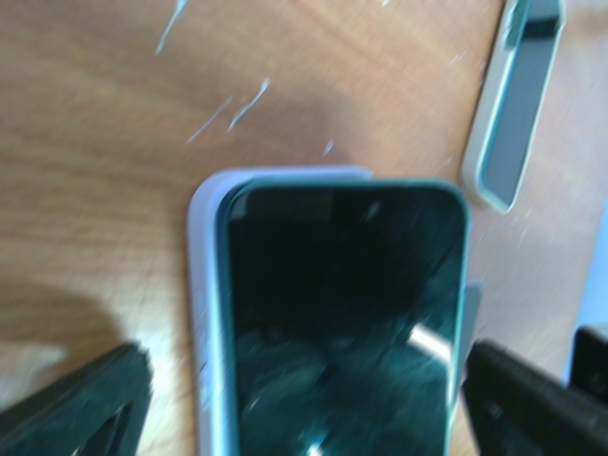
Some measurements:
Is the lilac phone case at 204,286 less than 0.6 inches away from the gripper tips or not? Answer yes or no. no
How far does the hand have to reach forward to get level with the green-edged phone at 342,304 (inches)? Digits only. 0.5
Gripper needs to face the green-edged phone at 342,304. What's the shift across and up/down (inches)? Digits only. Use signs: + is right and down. [0.4, -0.4]
